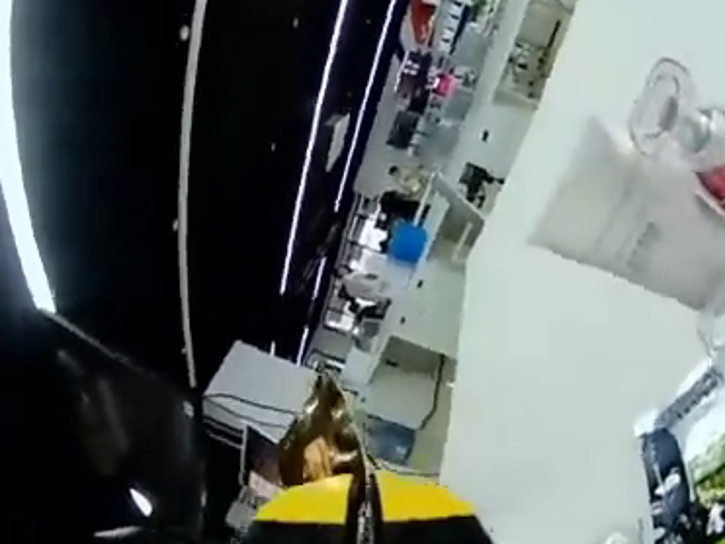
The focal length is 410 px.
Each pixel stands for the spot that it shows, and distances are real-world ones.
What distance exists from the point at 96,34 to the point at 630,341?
99.09 inches

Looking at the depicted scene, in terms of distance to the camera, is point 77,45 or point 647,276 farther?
point 77,45

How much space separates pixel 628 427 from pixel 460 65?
474.5 cm

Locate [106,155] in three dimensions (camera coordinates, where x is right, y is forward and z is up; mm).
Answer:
(-1564, 2099, 735)

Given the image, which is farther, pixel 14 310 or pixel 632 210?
pixel 14 310

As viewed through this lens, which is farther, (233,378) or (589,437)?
(233,378)

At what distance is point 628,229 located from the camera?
0.141 meters

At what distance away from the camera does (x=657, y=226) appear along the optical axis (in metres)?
0.135

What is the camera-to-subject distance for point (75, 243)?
2119 mm

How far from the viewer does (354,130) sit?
18.356ft

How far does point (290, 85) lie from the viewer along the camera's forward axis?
3.928 m

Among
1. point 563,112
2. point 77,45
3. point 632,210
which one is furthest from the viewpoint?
point 77,45

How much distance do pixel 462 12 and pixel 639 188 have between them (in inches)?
214.84

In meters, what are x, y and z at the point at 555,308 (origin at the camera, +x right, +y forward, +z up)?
(0.264, 0.516, -0.047)

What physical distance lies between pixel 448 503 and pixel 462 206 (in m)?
2.266

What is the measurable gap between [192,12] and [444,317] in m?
2.793

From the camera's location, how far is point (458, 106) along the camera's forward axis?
156.32 inches

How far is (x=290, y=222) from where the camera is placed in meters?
5.243

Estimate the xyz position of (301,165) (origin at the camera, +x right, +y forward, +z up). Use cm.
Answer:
(-74.7, 494.1, 132.5)

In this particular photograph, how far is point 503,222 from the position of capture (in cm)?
97.5

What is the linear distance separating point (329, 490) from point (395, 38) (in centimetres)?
598.6

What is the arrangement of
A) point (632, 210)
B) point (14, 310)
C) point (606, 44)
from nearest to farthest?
1. point (632, 210)
2. point (606, 44)
3. point (14, 310)

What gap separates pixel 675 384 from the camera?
23.6 cm
